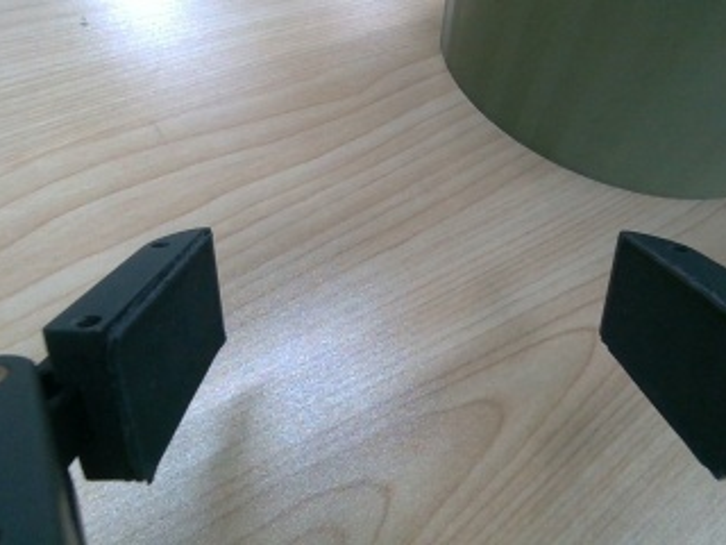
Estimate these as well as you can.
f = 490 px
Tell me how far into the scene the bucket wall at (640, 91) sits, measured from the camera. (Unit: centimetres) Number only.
14.3
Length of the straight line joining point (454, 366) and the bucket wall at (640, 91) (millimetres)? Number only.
99
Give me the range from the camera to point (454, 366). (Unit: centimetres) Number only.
13.3
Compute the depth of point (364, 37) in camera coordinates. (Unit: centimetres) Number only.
21.3
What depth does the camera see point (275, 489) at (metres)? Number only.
0.113
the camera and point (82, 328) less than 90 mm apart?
Yes
